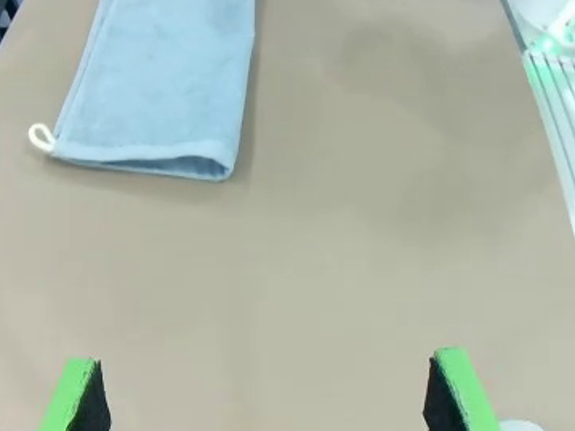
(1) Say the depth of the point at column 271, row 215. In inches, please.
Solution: I'd estimate 19.1 inches.
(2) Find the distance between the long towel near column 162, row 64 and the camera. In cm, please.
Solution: The camera is 56.1 centimetres from the long towel near column 162, row 64.
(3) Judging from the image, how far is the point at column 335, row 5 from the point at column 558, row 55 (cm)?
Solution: Just about 47.1 centimetres.
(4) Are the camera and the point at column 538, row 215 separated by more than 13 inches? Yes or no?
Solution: Yes
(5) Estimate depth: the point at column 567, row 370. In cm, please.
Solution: 44.3 centimetres or so.
